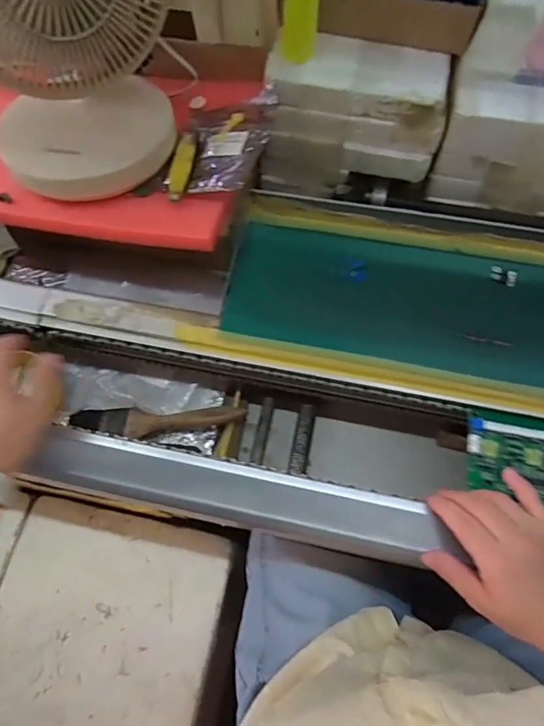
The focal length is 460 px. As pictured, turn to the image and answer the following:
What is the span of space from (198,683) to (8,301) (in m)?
0.483

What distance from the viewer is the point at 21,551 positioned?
61.2cm

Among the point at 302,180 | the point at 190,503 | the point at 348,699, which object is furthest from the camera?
the point at 302,180

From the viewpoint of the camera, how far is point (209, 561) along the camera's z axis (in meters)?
0.595

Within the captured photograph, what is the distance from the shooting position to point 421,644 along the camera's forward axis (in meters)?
0.441

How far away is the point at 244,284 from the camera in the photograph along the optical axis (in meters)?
0.492

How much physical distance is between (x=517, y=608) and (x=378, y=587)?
21.5 cm

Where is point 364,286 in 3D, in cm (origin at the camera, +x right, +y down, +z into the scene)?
(9.9, -8.2, 49.8)

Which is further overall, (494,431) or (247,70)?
(247,70)

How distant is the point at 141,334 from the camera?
47.8 cm

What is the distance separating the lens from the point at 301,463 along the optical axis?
49.2 centimetres

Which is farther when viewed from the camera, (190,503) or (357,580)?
(357,580)

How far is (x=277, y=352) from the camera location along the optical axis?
18.20 inches

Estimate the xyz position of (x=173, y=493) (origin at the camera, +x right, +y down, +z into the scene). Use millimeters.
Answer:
(-89, 118, 418)

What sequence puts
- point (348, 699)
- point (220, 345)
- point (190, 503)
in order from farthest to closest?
point (220, 345) → point (190, 503) → point (348, 699)

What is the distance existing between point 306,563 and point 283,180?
507mm

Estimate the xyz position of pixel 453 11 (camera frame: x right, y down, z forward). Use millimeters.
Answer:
(204, -395, 523)

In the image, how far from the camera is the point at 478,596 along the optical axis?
13.63 inches

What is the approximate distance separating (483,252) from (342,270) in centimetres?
16.9

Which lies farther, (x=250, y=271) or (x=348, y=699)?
(x=250, y=271)

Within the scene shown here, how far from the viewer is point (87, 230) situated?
0.502 meters

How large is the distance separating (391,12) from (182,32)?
25.0cm

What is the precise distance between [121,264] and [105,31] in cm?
27.5
